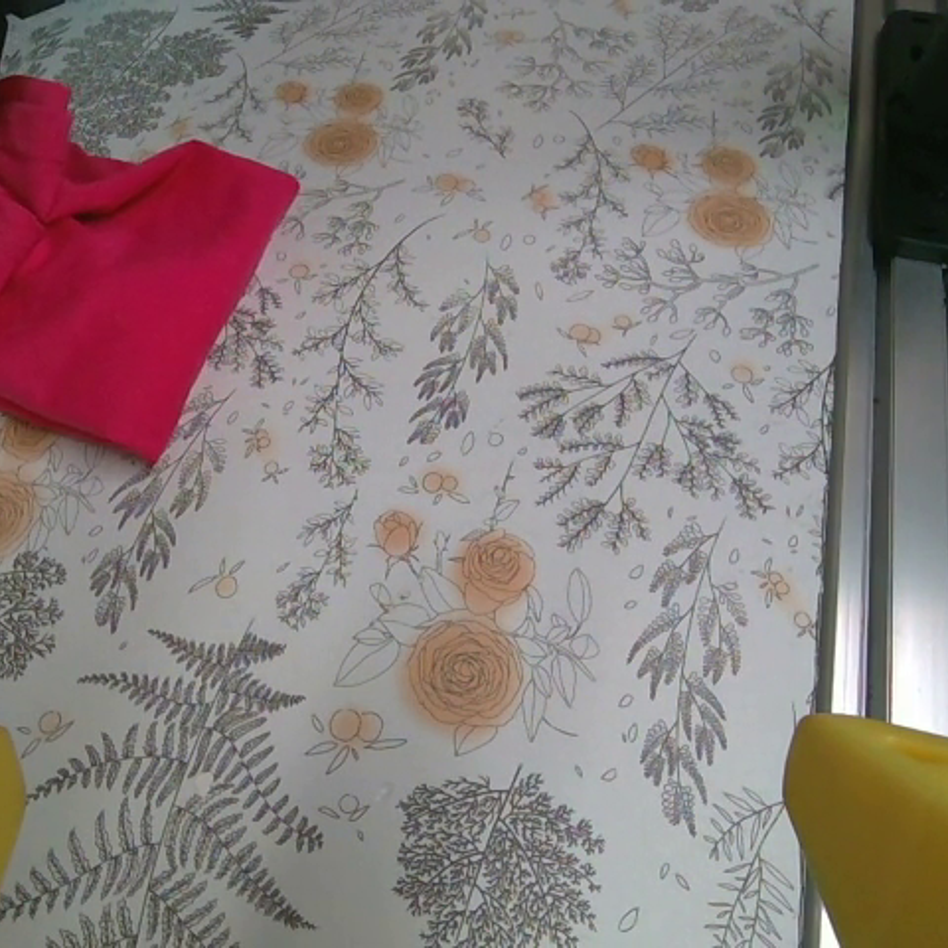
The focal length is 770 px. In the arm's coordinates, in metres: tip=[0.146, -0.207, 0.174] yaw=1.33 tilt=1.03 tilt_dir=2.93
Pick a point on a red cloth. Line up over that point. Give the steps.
Red cloth: at (44, 281)
Going straight down, the gripper lands at: (425, 886)
Error right in the picture ≈ -0.150 m
Error up in the picture ≈ 0.222 m
Picture right, in the arm's axes = (cos(yaw), sin(yaw)) = (cos(1.33), sin(1.33)) = (0.238, 0.971)
Picture up, in the arm's axes = (-sin(yaw), cos(yaw)) = (-0.971, 0.238)
Move = error right * picture right + error up * picture up = -0.150 * (0.238, 0.971) + 0.222 * (-0.971, 0.238) = (-0.251, -0.093) m
Goal = tip + move = (0.146, -0.207) + (-0.251, -0.093) = (-0.105, -0.300) m
Distance to move = sqrt((-0.251)^2 + (-0.093)^2) = 0.268 m
Already lined up (within 0.02 m)? 0.268 >= 0.02, so no
